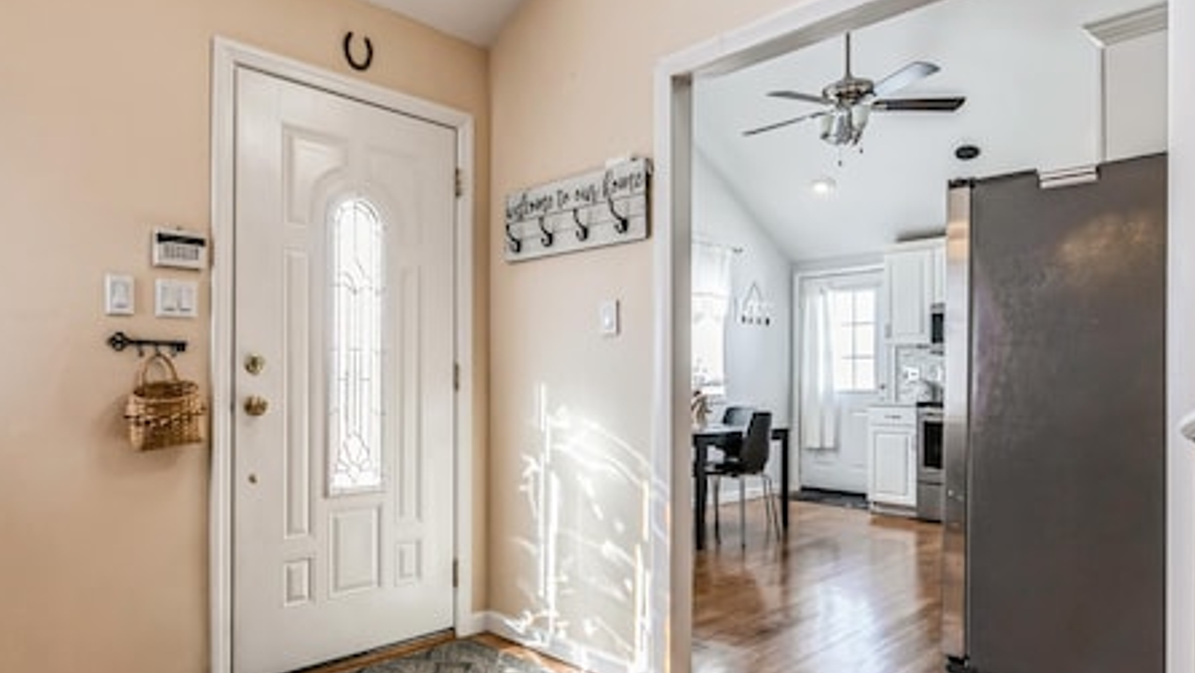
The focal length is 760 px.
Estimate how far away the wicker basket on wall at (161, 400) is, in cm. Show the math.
Edges: (160, 349), (160, 449)
Physical size ≈ 31.4 cm
Size in the image = 449 - 349 = 100 px
Depth = focal length * physical size / size in the image = 760 * 31.4 / 100 = 238.6 cm
